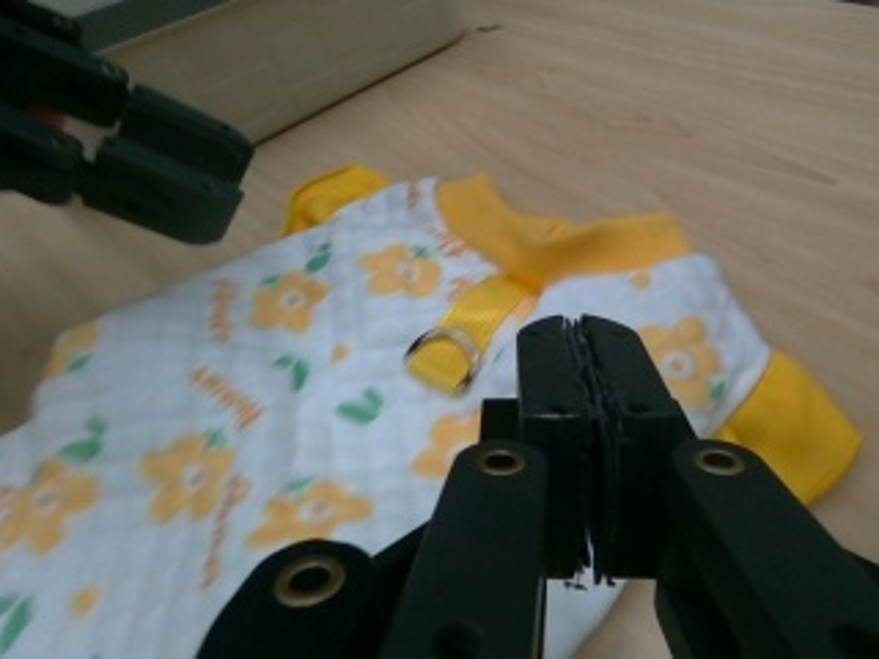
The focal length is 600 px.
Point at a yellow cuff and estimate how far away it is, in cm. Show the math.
Location: (786, 424)
Edge pixels: (751, 394), (847, 467)
Size in pixels = √((847 − 751)² + (467 − 394)²) = 121 px
Physical size ≈ 3.2 cm
Depth = focal length × physical size ÷ size in pixels = 600 × 3.2 ÷ 121 = 15.9 cm
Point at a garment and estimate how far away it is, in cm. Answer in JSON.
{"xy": [237, 432], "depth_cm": 18.9}
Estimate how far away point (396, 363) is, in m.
0.20
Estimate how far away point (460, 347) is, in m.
0.20
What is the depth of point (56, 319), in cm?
25.5
